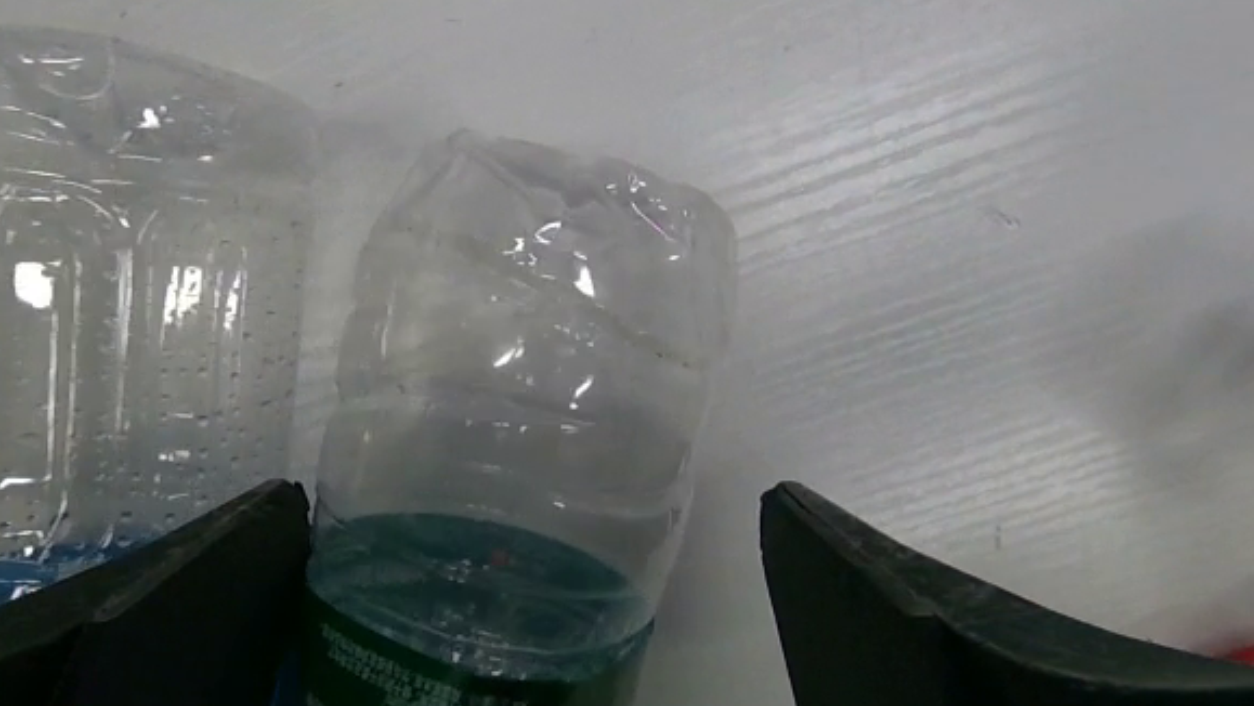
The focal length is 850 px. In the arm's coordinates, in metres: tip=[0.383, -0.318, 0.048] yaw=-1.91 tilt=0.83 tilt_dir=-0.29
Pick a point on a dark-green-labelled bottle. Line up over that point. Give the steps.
Dark-green-labelled bottle: at (486, 585)
Spot straight below the gripper: (544, 478)
Error right in the image ≈ -0.004 m
Error up in the image ≈ -0.009 m
Image right, in the arm's axes = (cos(yaw), sin(yaw)) = (cos(-1.91), sin(-1.91)) = (-0.333, -0.943)
Image up, in the arm's axes = (-sin(yaw), cos(yaw)) = (0.943, -0.333)
Move = error right * image right + error up * image up = -0.004 * (-0.333, -0.943) + (-0.009) * (0.943, -0.333) = (-0.007, 0.007) m
Goal = tip + move = (0.383, -0.318) + (-0.007, 0.007) = (0.376, -0.311) m
Distance to move = sqrt((-0.007)^2 + 0.007^2) = 0.010 m
Lined up already (within 0.02 m)? 0.010 < 0.02, so yes
